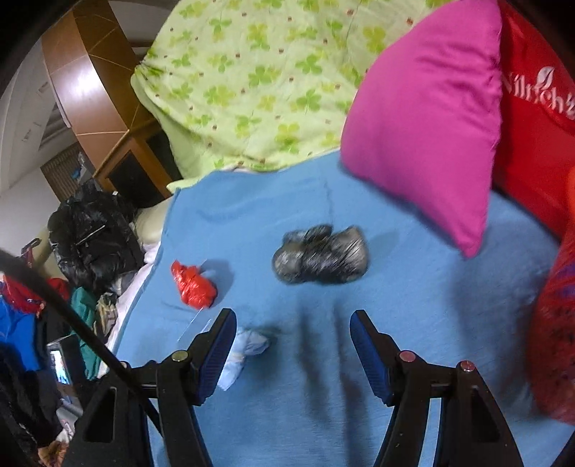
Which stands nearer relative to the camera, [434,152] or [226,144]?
[434,152]

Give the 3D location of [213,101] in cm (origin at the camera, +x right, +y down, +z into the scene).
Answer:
(-32.3, -63.1, 71.6)

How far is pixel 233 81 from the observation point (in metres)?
0.667

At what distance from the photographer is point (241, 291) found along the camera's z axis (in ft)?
1.078

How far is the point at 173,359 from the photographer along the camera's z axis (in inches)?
2.85

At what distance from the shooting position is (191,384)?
65 millimetres

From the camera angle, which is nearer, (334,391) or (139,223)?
(334,391)

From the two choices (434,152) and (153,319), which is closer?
(434,152)

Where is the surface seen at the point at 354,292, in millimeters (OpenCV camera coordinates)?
(70, 43, 235)

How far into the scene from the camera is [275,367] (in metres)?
0.215

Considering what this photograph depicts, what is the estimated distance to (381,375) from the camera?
70 millimetres

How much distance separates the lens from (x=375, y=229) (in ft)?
0.944

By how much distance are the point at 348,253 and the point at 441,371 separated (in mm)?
166

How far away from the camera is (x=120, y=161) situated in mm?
747

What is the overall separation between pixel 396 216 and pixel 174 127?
1.023 meters

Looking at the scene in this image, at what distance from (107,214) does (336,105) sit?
99.2 cm

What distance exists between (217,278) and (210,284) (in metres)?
0.030
